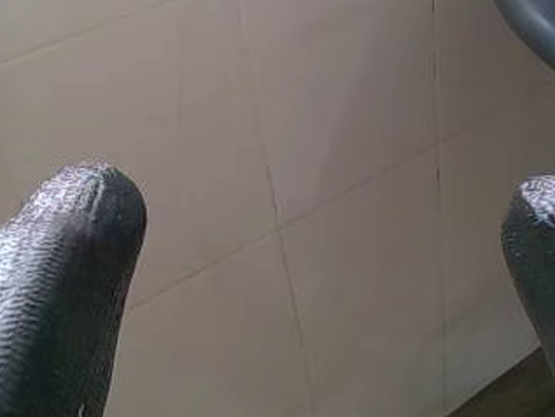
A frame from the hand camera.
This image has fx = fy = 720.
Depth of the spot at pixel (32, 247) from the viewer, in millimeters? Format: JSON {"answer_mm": 75}
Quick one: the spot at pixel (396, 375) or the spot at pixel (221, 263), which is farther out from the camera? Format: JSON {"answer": "spot at pixel (396, 375)"}
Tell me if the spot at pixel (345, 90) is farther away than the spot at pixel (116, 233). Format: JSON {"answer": true}
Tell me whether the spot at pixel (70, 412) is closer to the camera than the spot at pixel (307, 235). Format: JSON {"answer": true}
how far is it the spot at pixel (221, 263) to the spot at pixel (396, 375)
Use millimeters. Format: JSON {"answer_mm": 369}
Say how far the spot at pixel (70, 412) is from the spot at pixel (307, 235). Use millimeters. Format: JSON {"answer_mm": 641}
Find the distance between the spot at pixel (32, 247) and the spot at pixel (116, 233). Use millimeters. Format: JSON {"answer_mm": 15}
